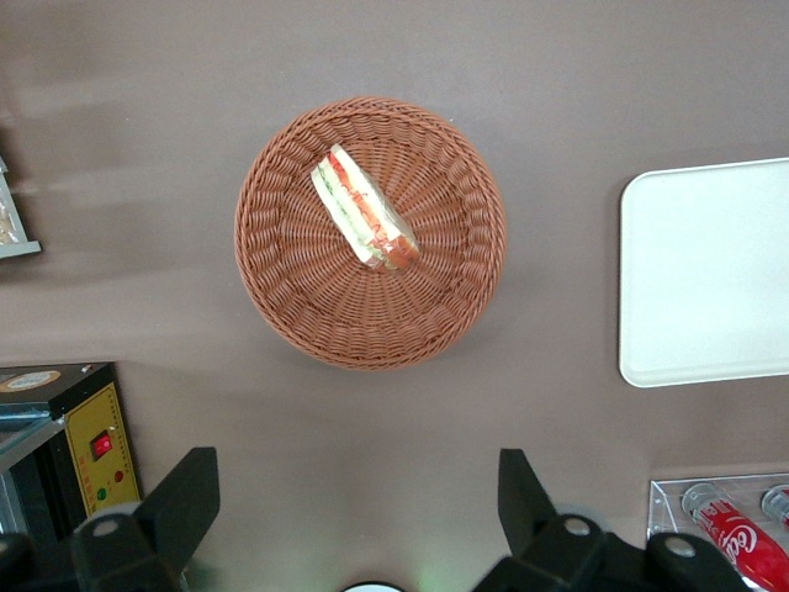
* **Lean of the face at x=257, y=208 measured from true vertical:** 29°
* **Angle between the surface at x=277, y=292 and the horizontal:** 58°
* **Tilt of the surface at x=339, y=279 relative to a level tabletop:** 0°
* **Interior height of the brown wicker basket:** 1.8 inches
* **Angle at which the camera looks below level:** 77°
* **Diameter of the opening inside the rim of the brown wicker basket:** 10.8 inches
